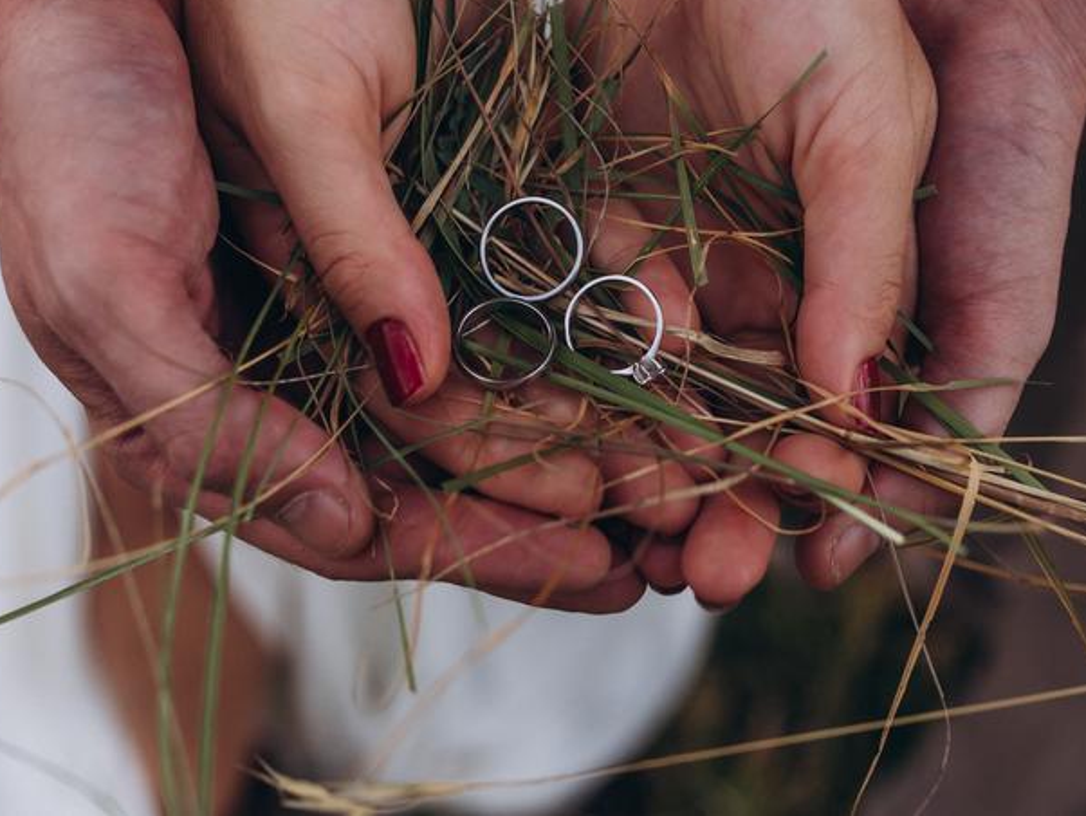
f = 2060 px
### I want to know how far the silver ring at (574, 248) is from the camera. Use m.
0.47 metres

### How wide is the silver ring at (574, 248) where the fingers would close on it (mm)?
23 millimetres

